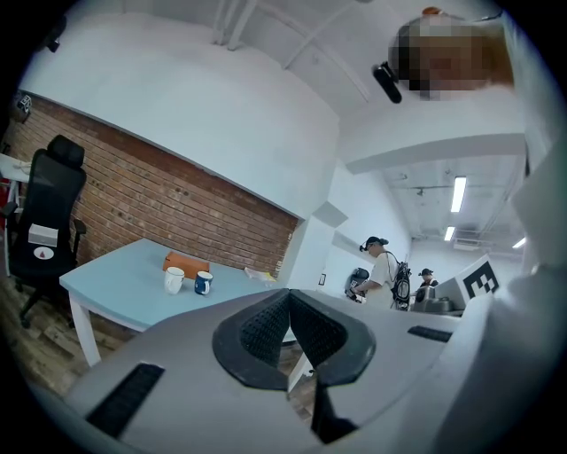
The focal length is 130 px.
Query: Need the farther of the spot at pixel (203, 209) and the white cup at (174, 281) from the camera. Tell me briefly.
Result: I'd go with the spot at pixel (203, 209).
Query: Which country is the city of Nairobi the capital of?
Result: Kenya
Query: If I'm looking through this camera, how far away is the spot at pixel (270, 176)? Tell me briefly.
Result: Around 108.9 cm.
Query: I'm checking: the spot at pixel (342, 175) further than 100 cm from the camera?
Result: yes
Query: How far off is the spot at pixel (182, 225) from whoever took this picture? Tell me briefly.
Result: Roughly 88.8 cm from the viewpoint.
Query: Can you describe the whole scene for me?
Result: A wide-angle view looks past a gripper with dark, textured fingers into a bright room with white walls and a brick section. A light blue table holds two cups and a reddish-brown object, with a black office chair to its left. On the right, people wearing caps or head-mounted gear are standing in the background, and a person with a blurred face is close to the camera at the top.
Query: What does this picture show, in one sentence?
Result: It shows a gripper's view of an indoor workspace with a pale blue table, two cups, a black office chair, a brick wall and several people.
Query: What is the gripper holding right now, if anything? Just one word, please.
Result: Nothing
